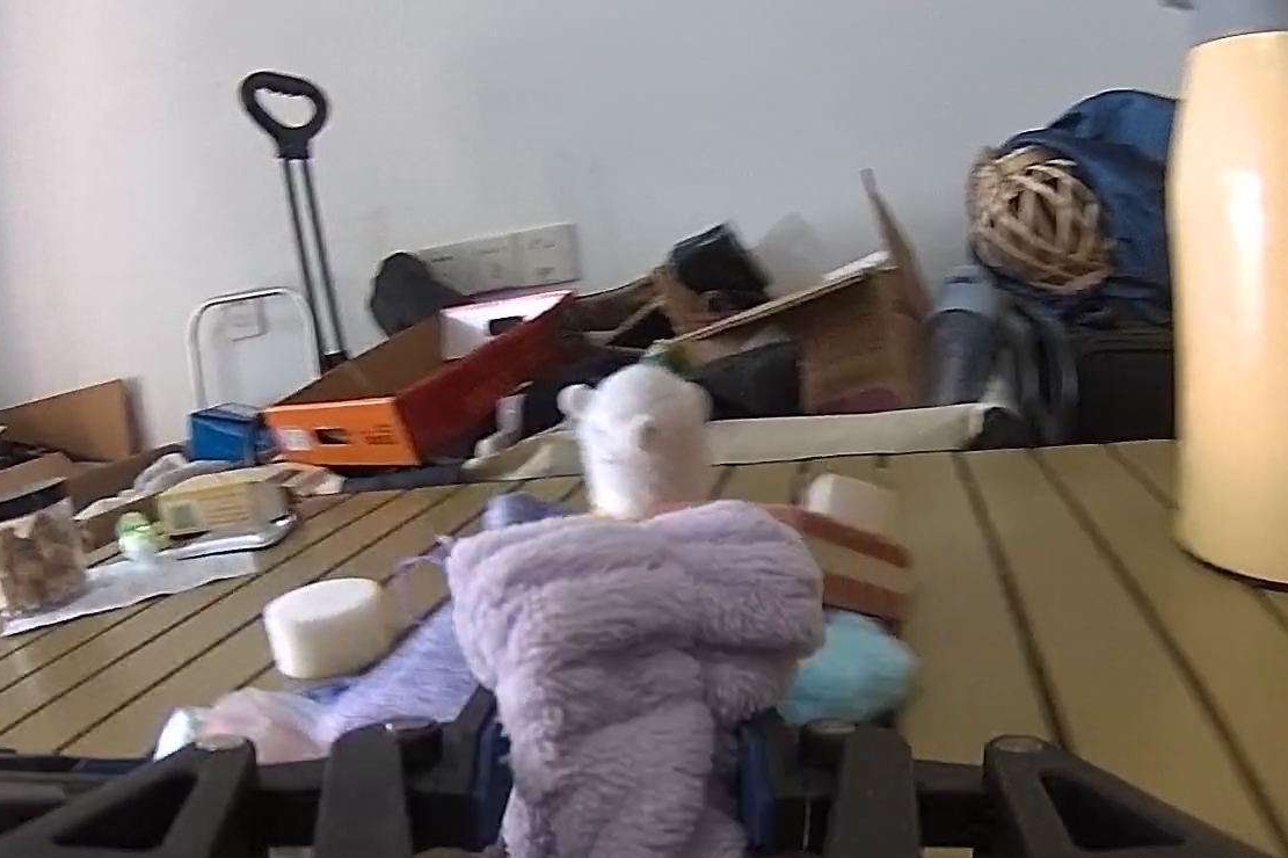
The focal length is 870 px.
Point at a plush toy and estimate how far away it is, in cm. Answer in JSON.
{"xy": [640, 429], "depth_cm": 35.3}
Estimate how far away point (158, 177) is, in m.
1.424
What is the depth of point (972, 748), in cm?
25.9
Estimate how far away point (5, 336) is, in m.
1.634
